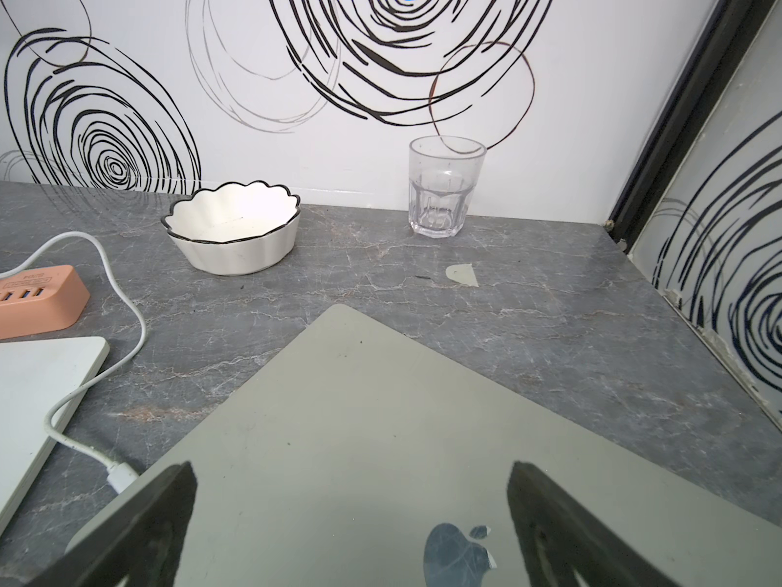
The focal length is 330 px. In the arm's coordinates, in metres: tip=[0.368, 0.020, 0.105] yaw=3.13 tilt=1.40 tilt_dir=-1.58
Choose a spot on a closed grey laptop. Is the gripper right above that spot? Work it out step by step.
Closed grey laptop: pixel (350, 432)
Spot straight below the gripper: (358, 579)
Error right in the image ≈ -0.005 m
Error up in the image ≈ 0.065 m
Image right, in the arm's axes = (cos(yaw), sin(yaw)) = (cos(3.13), sin(3.13)) = (-1.000, 0.012)
Image up, in the arm's axes = (-sin(yaw), cos(yaw)) = (-0.012, -1.000)
Move = error right · image right + error up · image up = -0.005 · (-1.000, 0.012) + 0.065 · (-0.012, -1.000) = (0.004, -0.065) m
Target = tip + move = (0.368, 0.020) + (0.004, -0.065) = (0.372, -0.045) m
Distance to move = √(0.004² + (-0.065)²) = 0.065 m
Lined up (within 0.02 m)? 0.065 ≥ 0.02, so no
